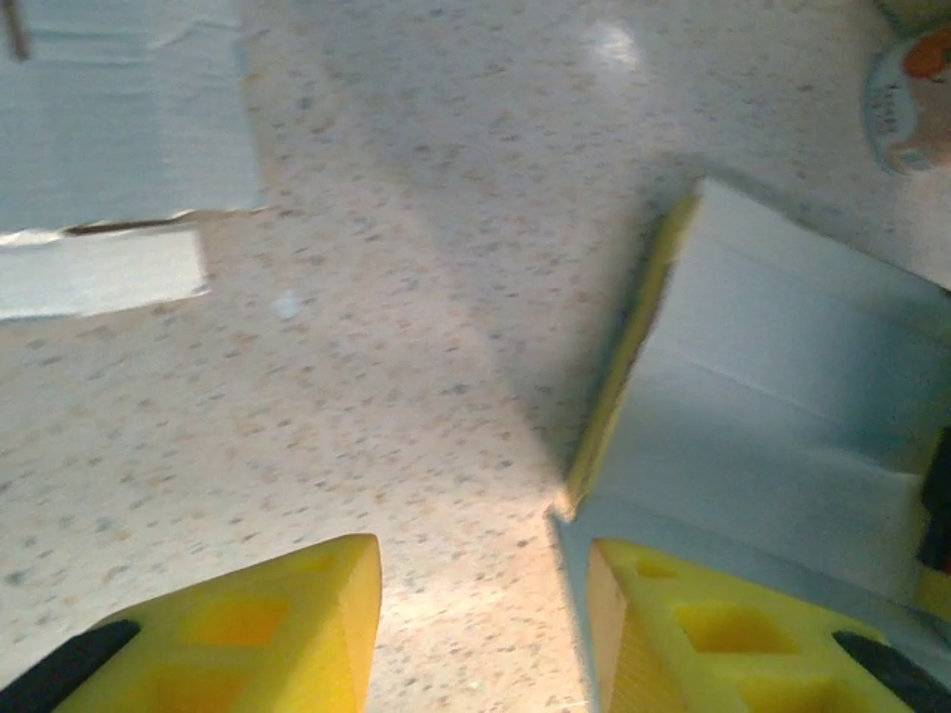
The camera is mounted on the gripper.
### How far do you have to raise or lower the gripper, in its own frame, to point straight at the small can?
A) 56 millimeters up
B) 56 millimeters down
A

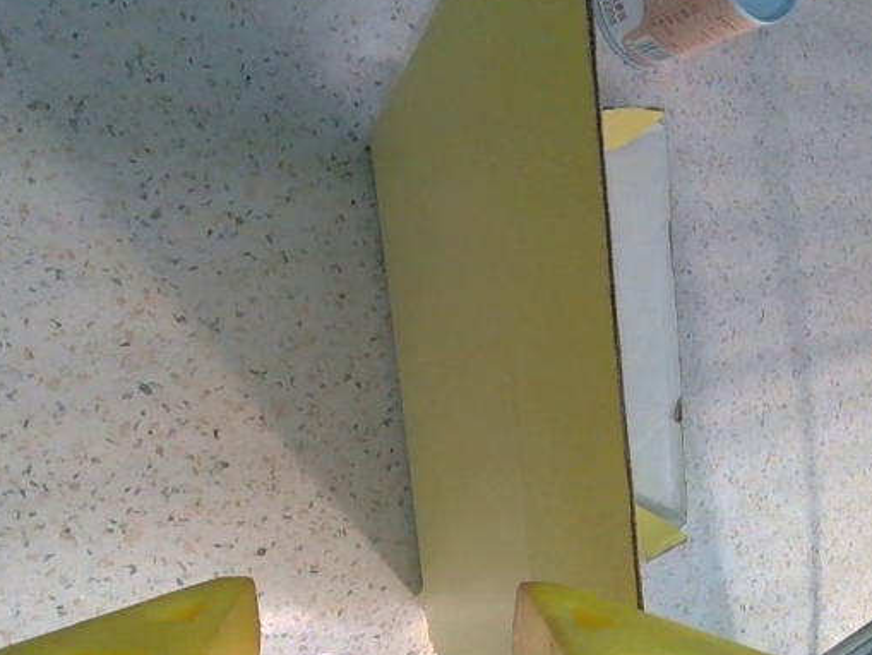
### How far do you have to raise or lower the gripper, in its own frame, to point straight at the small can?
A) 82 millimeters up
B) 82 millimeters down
A

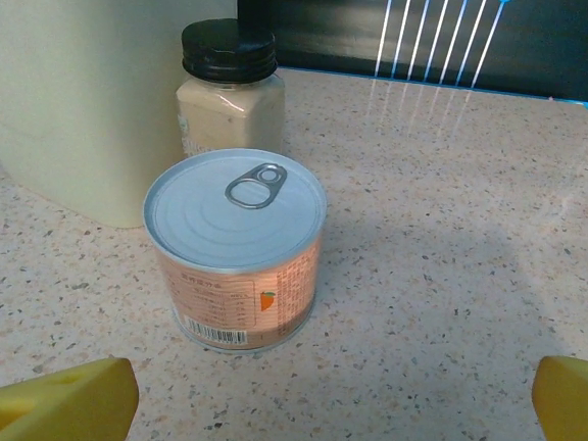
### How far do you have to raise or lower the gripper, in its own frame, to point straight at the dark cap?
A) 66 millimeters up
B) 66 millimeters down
A

